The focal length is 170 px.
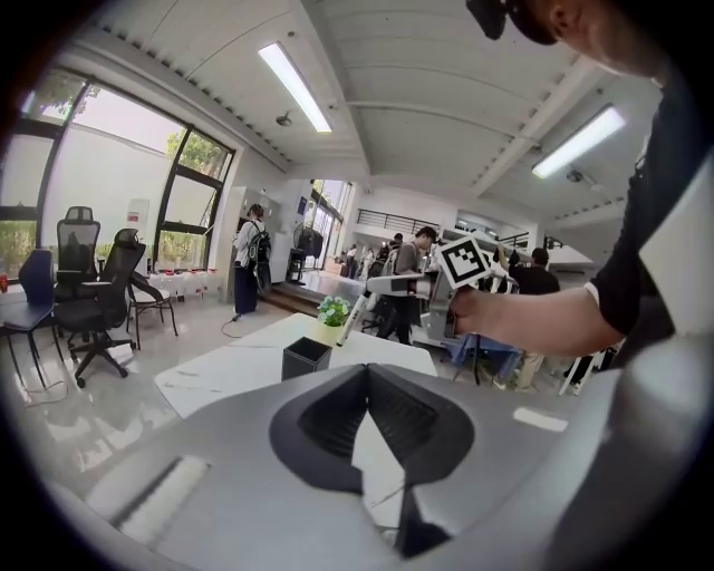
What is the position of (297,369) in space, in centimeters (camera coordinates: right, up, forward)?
(-13.8, -19.5, 34.1)

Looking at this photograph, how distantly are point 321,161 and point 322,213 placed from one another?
6.247 feet

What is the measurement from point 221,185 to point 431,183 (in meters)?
3.688

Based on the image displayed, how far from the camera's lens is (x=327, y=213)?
481.6 centimetres

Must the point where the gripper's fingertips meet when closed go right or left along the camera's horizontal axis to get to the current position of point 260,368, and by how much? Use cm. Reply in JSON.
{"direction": "left", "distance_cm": 28.1}

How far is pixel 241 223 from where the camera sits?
2.244 m

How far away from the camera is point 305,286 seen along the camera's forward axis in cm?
378.2

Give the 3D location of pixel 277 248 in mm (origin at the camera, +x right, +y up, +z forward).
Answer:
(-1636, 702, 3151)

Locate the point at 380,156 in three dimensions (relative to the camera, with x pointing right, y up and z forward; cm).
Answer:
(37.3, 213.0, 243.0)

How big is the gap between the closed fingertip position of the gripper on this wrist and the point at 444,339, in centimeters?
18.1

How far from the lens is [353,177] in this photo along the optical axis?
2949 mm

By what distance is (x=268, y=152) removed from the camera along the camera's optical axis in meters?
2.496

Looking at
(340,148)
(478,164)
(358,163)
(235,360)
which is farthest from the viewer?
(358,163)

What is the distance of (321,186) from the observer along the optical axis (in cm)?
455.9

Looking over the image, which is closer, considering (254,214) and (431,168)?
(254,214)

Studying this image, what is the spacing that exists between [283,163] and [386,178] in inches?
87.63

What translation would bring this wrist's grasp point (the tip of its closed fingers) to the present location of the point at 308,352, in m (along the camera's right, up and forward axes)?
(-0.145, -0.138, 0.318)

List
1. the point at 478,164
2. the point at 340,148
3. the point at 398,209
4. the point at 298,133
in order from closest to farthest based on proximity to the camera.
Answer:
the point at 478,164
the point at 298,133
the point at 340,148
the point at 398,209

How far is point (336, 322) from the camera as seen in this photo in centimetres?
64.3

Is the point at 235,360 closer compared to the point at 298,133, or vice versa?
the point at 235,360

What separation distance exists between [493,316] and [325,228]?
5.141 metres

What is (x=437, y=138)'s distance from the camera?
1.666 metres

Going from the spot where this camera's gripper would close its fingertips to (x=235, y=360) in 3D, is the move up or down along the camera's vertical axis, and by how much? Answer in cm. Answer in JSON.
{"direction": "down", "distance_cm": 16.9}

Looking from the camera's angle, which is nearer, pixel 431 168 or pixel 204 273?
pixel 204 273

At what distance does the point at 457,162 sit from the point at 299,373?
10.069ft

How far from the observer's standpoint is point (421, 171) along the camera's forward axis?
8.346 feet

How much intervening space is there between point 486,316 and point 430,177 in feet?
10.751
